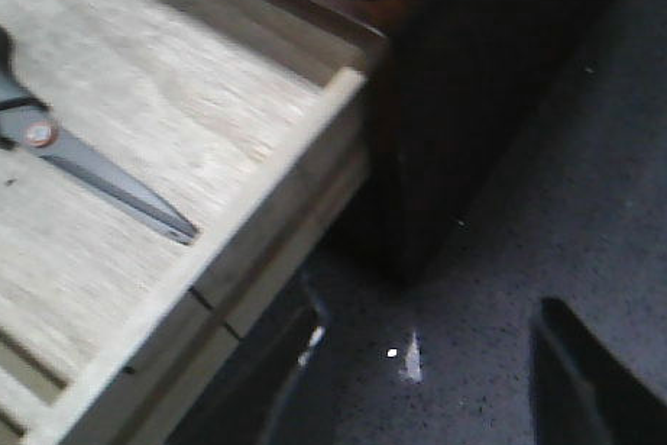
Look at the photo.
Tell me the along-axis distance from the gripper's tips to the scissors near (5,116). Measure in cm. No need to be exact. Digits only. 17
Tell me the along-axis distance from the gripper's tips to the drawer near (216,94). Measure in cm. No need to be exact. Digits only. 18
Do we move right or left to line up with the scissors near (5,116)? left
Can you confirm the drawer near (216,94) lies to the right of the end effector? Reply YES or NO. NO
